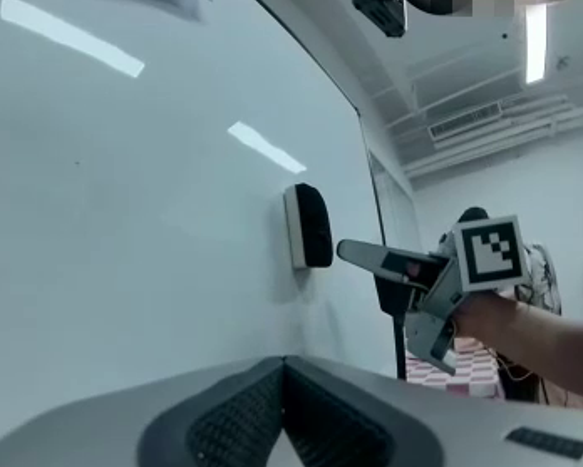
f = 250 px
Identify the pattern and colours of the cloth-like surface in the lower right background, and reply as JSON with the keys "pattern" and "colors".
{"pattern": "checkered", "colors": ["pink", "white"]}
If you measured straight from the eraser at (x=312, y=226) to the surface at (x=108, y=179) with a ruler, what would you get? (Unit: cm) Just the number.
21.8
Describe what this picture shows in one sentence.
A close, tilted view of a large whiteboard with a black and white eraser stuck to it, while a person's arm with a gripper device bearing a black and white square marker reaches in from the right, in a white room with ceiling lights.
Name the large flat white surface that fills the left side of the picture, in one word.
Whiteboard
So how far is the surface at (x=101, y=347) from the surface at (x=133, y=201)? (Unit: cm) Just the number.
10.6
